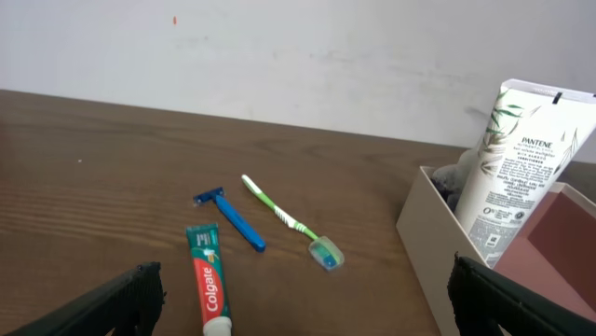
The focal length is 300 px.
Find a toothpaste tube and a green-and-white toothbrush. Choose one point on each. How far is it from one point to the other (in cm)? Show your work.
Toothpaste tube: pixel (201, 234), depth: about 31.9 cm
Green-and-white toothbrush: pixel (326, 252), depth: about 31.8 cm
Gap in the image plane: about 13.3 cm
Depth gap = 31.9 - 31.8 = 0.1 cm
Total distance = sqrt(gap in the image plane^2 + depth gap^2) = sqrt(13.3^2 + 0.1^2) = 13.3 cm
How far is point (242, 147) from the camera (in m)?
0.513
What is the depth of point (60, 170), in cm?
39.0
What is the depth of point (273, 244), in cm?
33.6
